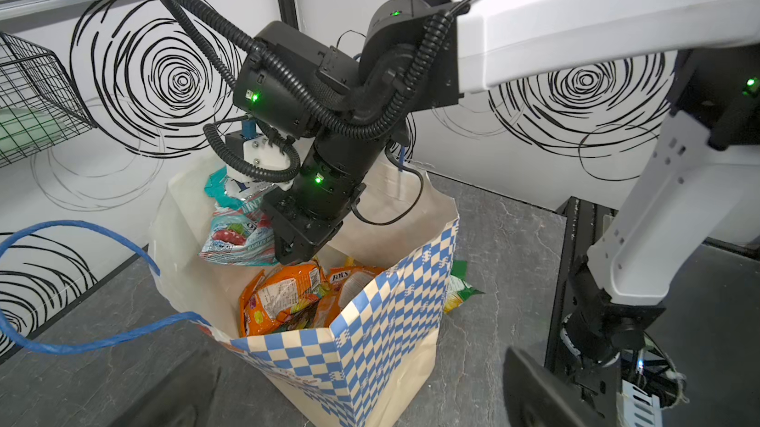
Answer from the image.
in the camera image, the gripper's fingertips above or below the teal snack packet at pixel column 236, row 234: Below.
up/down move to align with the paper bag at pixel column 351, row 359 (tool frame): Down: 13 cm.
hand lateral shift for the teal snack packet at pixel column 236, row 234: Left: 12 cm.
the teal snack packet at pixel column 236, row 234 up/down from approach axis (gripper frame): Down: 9 cm.
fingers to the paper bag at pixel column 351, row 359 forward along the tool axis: 10 cm.
